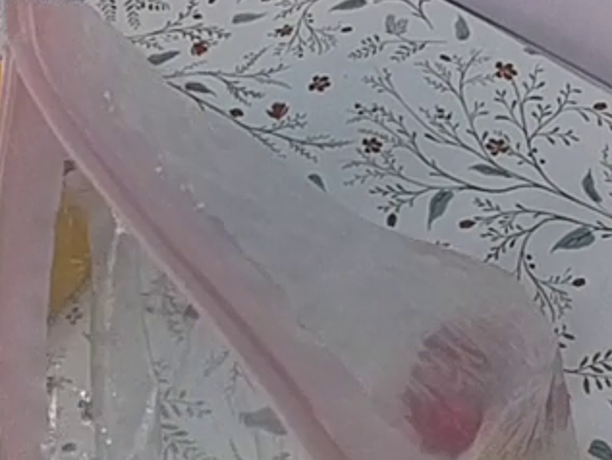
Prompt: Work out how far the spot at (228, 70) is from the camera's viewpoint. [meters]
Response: Looks like 0.529 m.

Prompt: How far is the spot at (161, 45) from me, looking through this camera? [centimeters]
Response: The depth is 55.6 cm.

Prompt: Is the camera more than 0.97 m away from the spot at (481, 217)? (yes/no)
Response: no

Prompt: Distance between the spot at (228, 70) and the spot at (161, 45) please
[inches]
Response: It's about 3.0 in.

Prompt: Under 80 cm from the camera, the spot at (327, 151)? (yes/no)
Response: yes

